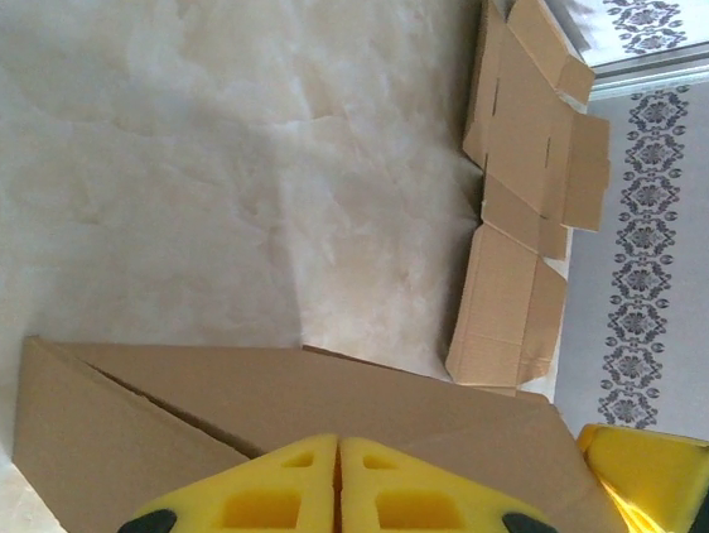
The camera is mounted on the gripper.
> So is the spot at (303, 168) further from the camera than 0.6 m, would you say?
No
> How much more distant than the spot at (202, 436) is the spot at (300, 41)?
0.183 m
> If I'm looking through this camera, how far away is the spot at (647, 92)?
0.731 m
> How far is the spot at (202, 436) away from the spot at (285, 497)?
0.047 m
> Which has the larger depth value, the spot at (124, 513) or the spot at (285, 497)?
The spot at (124, 513)
